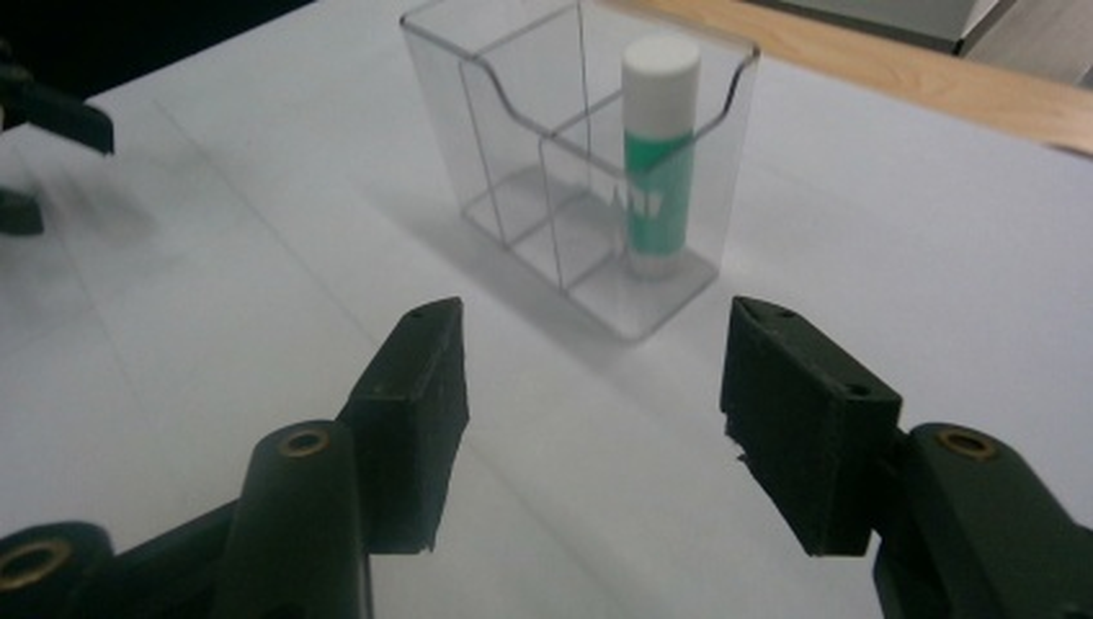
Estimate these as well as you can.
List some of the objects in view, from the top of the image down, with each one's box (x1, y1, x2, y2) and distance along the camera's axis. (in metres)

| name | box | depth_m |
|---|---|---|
| clear plastic organizer | [402, 0, 758, 338] | 0.229 |
| green glue stick | [621, 34, 701, 279] | 0.194 |

